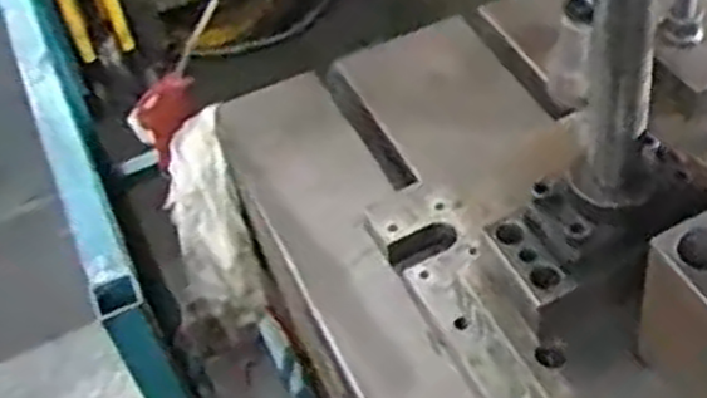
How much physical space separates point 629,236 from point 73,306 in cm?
119.2

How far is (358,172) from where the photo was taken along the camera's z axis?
2.897ft

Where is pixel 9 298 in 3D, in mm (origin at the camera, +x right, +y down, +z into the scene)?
(-511, 149, 1555)

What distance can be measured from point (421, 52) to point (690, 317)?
0.554m

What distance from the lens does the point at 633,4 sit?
471 mm

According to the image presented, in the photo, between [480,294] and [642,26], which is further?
[480,294]

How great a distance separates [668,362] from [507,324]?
0.112 metres

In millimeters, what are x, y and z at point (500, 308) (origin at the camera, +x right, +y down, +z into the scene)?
(94, 69, 615)

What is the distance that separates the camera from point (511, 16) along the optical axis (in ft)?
3.210

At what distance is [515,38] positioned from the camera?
95.5 centimetres

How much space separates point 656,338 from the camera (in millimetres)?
541

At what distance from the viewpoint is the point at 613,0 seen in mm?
473

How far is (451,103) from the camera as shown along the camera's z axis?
42.32 inches

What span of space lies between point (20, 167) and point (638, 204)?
1.238 meters

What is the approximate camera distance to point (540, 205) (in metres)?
0.596

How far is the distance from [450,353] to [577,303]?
0.602ft

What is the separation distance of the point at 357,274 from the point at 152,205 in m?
0.835

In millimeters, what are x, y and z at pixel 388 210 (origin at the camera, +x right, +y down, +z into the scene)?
(33, 10, 874)

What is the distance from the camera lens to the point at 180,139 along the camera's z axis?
3.307 feet
